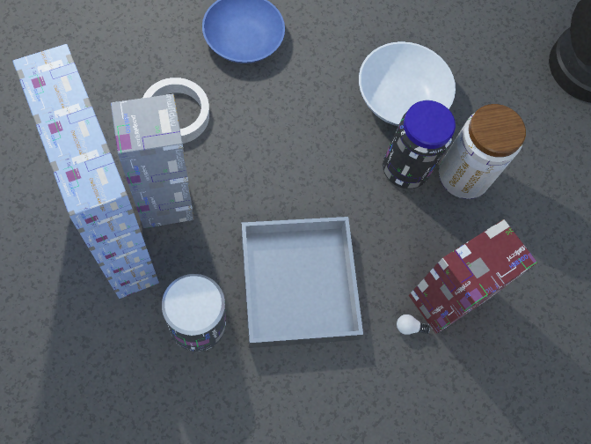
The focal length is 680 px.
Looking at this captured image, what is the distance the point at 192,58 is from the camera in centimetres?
105.1

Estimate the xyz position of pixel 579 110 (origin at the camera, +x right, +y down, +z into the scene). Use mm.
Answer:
(446, -175, 1076)

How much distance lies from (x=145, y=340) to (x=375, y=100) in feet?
1.600

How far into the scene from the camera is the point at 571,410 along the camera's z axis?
903 millimetres

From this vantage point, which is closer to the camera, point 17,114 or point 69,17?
point 17,114

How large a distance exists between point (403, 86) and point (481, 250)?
0.361 metres

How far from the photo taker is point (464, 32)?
1.112 meters

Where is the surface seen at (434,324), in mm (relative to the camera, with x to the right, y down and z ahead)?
(185, 137, 913)

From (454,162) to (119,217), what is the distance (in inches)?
18.92

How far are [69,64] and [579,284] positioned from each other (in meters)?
0.732

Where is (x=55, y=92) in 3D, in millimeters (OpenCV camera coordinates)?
(-237, -128, 676)

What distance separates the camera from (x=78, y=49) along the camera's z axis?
103.9 cm

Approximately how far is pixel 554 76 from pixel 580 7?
0.380 ft

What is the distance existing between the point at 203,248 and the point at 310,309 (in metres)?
0.169

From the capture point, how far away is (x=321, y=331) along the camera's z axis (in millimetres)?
910

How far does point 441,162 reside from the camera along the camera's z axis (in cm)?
100.9

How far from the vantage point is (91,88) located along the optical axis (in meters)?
1.017

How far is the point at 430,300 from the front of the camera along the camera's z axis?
2.895 ft

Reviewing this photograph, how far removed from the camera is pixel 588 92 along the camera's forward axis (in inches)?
41.61
